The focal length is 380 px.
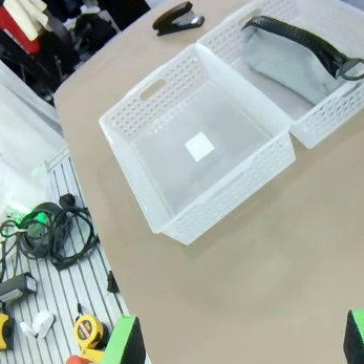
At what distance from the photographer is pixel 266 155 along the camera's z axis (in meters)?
0.457

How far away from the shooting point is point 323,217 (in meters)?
0.439

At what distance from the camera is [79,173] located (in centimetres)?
74.2

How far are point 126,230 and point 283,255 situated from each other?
0.261m

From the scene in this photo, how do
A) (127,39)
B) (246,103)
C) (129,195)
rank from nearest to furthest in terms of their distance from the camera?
(246,103), (129,195), (127,39)

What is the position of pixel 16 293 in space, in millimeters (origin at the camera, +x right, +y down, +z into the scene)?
(-403, 253, 830)

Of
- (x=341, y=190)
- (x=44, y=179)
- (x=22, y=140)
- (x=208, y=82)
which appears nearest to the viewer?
(x=341, y=190)

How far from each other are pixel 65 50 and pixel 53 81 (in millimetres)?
265

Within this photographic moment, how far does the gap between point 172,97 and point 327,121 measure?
0.301m

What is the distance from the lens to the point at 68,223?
2.929 ft

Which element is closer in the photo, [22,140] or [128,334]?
[128,334]

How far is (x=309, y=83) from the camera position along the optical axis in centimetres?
52.2

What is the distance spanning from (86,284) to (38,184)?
1.165 ft

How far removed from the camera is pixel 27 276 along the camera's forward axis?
2.779 ft

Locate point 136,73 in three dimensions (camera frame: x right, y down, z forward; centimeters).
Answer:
(-10.6, -23.9, 82.4)

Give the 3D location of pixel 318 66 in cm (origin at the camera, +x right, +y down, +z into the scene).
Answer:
(18.1, -16.1, 48.4)

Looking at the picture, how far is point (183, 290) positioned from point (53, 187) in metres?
0.647

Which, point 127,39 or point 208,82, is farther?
point 127,39

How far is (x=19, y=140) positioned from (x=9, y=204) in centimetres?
124.0

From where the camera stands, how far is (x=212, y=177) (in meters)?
0.557

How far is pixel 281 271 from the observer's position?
1.417ft

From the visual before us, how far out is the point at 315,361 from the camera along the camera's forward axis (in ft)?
1.176

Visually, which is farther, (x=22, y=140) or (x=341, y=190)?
(x=22, y=140)
